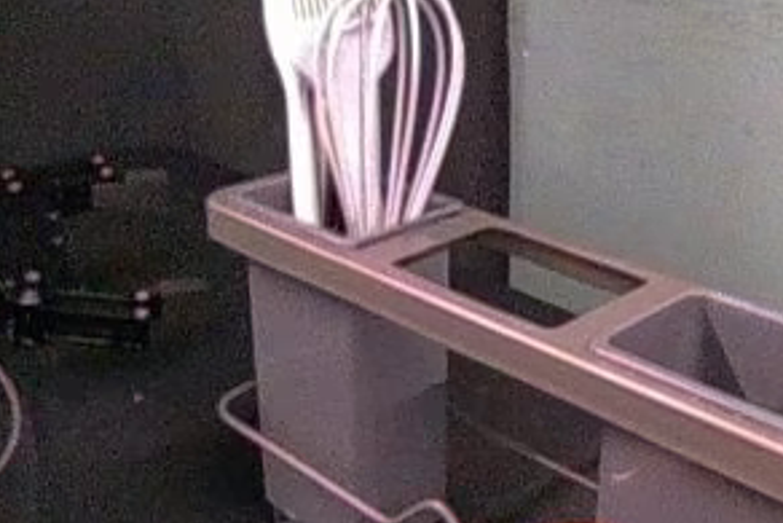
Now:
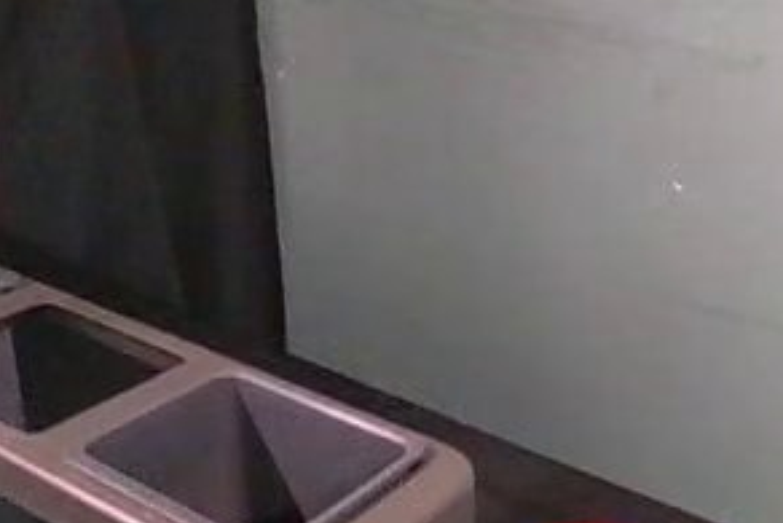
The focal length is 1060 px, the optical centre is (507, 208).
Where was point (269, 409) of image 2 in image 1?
[738, 325]
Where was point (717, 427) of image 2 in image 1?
out of view
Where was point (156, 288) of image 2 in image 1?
hidden
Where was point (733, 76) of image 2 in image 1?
out of view
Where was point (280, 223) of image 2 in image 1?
[512, 198]
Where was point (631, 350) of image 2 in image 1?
out of view
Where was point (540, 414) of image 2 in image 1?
hidden
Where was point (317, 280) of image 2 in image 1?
hidden
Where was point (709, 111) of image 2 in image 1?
out of view
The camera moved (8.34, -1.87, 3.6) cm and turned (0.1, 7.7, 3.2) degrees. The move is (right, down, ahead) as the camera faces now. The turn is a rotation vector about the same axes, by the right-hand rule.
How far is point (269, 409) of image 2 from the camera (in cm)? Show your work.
In image 1: (738, 325)
Lens distortion: small
With the camera's turn undone = (738, 325) rotated by (-0.1, -7.7, -3.2) degrees = (598, 316)
Parallax in x = 598 - 269 = 329 px
Pixels from centre = 598 - 507 = 91 px
Depth = (focal length × move right - pixels from centre × move ahead) / parallax = (1060 × 8.34 - 91 × 3.6) / 329 = (8840.4 - 327.6) / 329 = 8512.8 / 329 = 25.9 cm
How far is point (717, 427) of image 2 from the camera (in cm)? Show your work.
In image 1: out of view, so can't triangulate
Depth ≈ 82.2 cm
